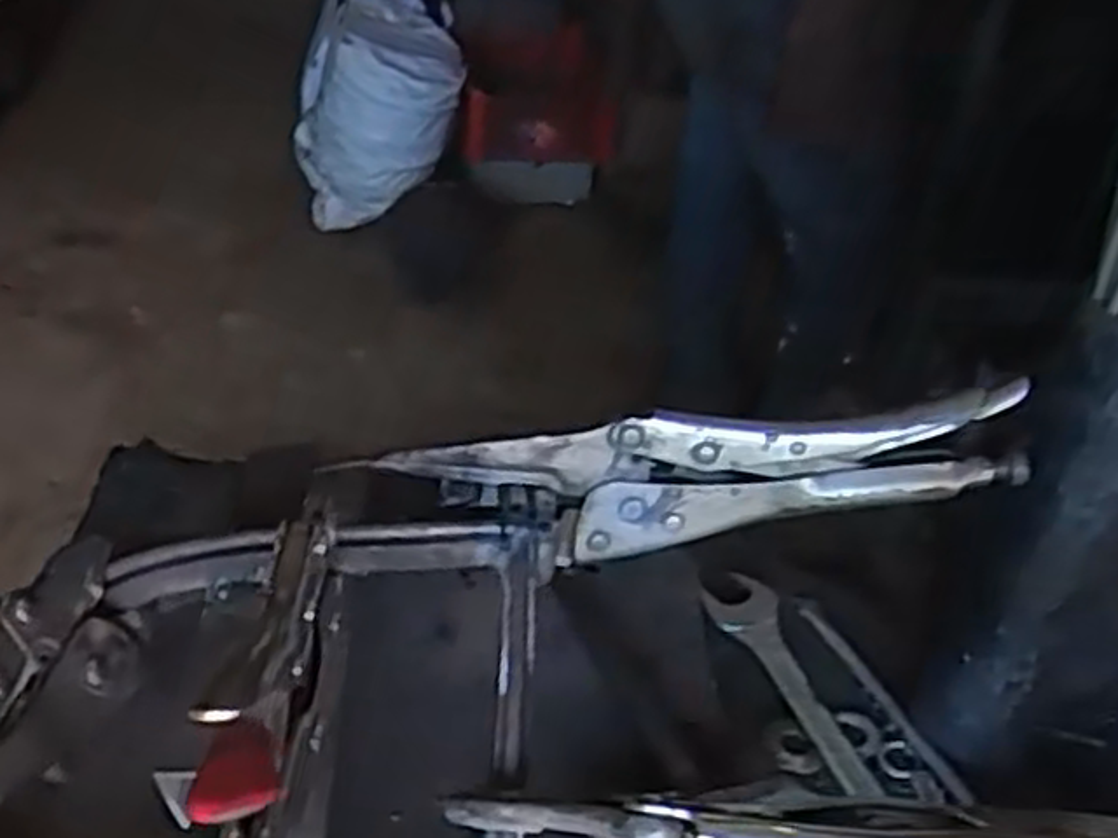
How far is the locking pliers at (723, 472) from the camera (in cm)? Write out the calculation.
Opposite edges: (392, 472), (1028, 378)
Actual size parallel to the image plane ≈ 20.9 cm
Apparent size = sqrt((1028 - 392)^2 + (472 - 378)^2) = 643 px
Focal length ≈ 1180 px
Depth = focal length * actual size / apparent size = 1180 * 20.9 / 643 = 38.4 cm
